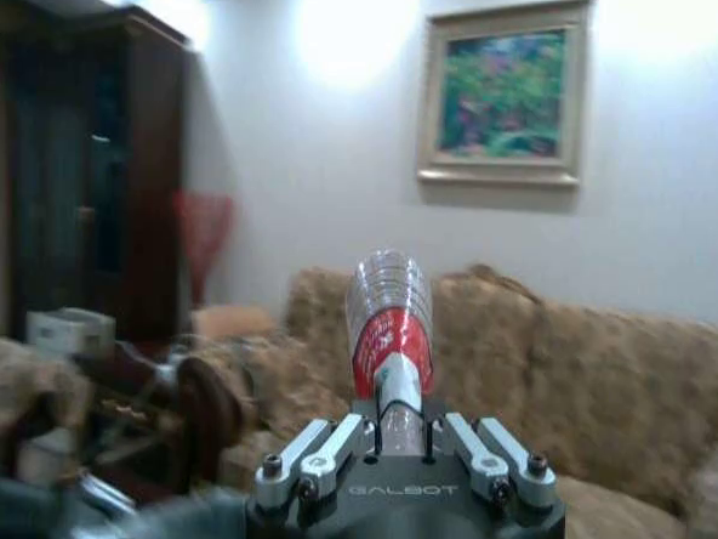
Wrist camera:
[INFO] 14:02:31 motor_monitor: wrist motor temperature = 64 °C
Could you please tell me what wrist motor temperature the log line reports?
The log line reports a wrist motor temperature of 64 °C.

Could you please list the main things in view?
There is a clear plastic bottle with a red label in a gripper, a patterned sofa, a framed painting, a dark wooden cabinet and a white box-like object.

How far into the scene is the surface at (x=154, y=316), counting from the camera?
roughly 2.81 meters

How far does the surface at (x=452, y=306) lie from the point of view of this shot?
roughly 1.82 meters

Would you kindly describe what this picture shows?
A robot gripper holds a clear plastic bottle with a red label in a living room, with a sofa and a framed painting behind it.

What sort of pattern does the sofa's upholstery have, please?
A mottled brown and tan pattern

Do you think the surface at (x=53, y=336) or the surface at (x=21, y=160) is closer to the camera?
the surface at (x=53, y=336)

Need depth of the tall dark wooden cabinet at pixel (x=93, y=166) from the camera.
roughly 2.73 meters

